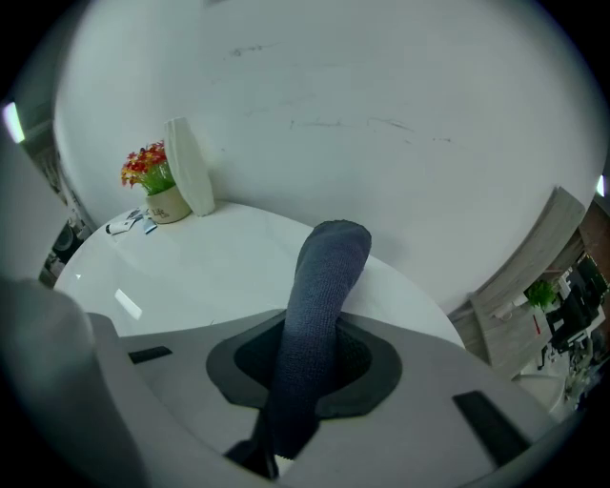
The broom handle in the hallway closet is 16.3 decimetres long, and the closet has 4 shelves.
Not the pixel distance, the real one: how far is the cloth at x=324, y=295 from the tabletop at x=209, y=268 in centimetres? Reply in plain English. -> roughly 18.8 cm
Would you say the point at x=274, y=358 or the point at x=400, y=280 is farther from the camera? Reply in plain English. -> Probably the point at x=400, y=280.
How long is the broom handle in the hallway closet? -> The broom handle is 16.3 decimetres long.
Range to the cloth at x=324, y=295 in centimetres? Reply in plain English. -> Maybe 8.5 cm.
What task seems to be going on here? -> Handling a dark blue cloth with a gripper
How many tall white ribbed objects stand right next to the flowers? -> Just one
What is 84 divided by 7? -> It is 12
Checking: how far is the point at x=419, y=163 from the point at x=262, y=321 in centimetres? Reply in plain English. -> Best guess: 32.5 cm.
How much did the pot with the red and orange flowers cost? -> I can't tell the price of the flower pot from a photo.
